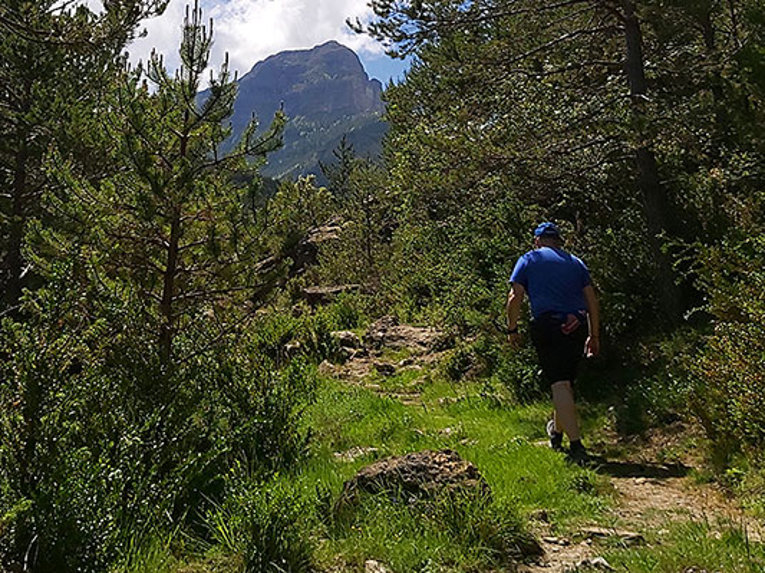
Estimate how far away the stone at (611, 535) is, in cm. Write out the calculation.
Endpoints: (578, 532), (644, 538)
Actual size ≈ 34.7 cm
Size in pixels = √((644 − 578)² + (538 − 532)²) = 66 px
Focal length ≈ 670 px
Distance from the camera = focal length × actual size ÷ size in pixels = 670 × 34.7 ÷ 66 = 352.3 cm
